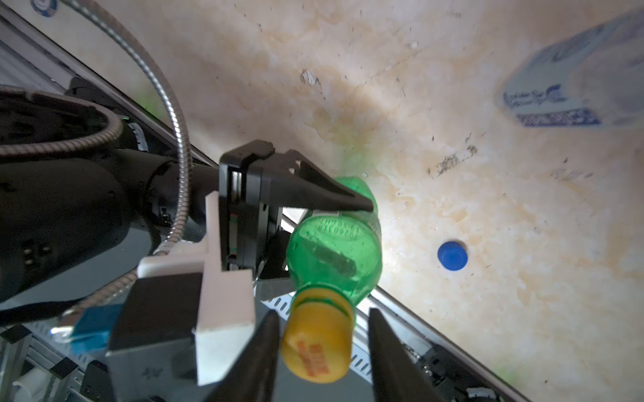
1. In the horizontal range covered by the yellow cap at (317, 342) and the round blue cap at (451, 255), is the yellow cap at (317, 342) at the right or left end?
left
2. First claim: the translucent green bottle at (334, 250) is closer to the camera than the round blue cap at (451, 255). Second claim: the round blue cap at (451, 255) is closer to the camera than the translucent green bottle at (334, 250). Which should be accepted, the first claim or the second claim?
the first claim
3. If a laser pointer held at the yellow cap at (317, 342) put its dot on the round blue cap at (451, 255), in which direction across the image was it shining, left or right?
right
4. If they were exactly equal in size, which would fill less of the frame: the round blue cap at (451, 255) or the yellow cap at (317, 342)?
the round blue cap
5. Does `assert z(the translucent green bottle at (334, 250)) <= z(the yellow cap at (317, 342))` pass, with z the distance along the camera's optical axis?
no
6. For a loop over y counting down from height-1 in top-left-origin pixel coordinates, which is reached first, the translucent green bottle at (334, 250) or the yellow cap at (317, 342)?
the yellow cap
